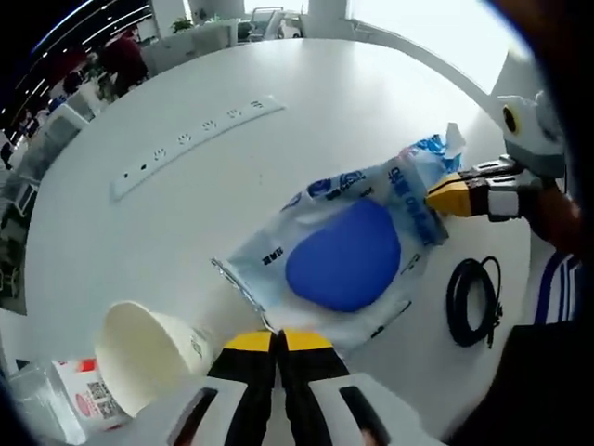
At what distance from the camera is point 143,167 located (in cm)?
24.6

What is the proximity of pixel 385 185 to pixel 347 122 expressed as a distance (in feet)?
0.484

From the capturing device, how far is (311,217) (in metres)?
0.164

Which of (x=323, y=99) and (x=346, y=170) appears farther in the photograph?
(x=323, y=99)

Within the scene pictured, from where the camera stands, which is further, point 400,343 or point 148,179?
point 148,179

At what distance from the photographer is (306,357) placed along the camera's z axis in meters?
0.075

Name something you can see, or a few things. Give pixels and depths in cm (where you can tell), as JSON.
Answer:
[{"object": "white paper cup", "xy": [139, 353], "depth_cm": 7.8}, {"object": "labelled plastic bottle", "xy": [70, 401]}, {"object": "white power strip", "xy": [195, 139], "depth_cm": 25.5}, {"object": "white table", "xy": [139, 242], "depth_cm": 20.0}, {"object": "coiled black cable", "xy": [473, 302]}, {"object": "clear plastic bag", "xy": [343, 256]}]

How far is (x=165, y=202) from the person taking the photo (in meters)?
0.217

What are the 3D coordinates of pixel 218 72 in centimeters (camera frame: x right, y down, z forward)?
(-18.1, -42.7, 36.1)

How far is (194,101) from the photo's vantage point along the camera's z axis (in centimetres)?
30.6

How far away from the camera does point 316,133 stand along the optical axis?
24.5 cm

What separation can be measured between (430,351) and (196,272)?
26.5cm

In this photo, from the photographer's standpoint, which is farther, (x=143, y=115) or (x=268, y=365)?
(x=143, y=115)

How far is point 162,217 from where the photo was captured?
209 millimetres

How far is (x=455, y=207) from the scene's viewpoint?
0.127 metres

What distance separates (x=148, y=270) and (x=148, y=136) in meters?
0.276

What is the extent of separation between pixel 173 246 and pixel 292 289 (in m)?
0.145

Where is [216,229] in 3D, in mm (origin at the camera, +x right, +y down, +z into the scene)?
(-75, -7, 200)
